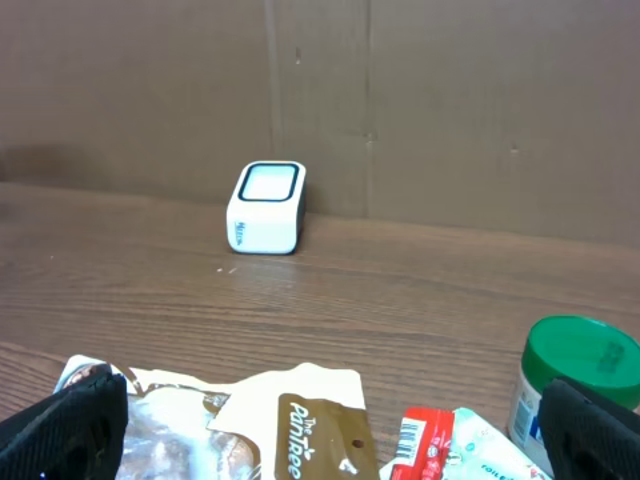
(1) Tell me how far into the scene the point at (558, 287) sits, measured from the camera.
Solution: 0.456 m
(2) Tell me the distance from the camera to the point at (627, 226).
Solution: 0.527 m
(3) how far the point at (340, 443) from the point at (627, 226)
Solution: 0.474 m
